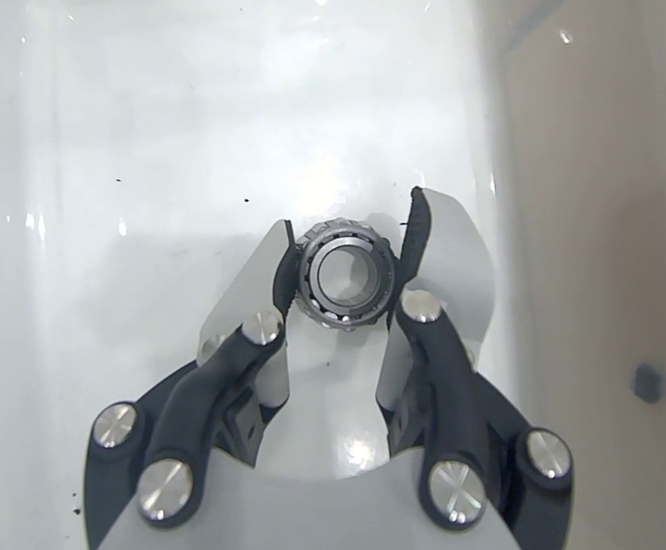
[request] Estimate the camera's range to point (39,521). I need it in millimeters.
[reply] approximately 138 mm
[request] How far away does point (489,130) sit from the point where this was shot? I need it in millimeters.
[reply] approximately 139 mm
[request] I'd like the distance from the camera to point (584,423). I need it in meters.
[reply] approximately 0.121 m
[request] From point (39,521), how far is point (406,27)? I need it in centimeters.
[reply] approximately 22.4 cm
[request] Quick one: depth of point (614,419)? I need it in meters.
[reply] approximately 0.109 m
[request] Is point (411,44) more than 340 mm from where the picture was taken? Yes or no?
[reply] no
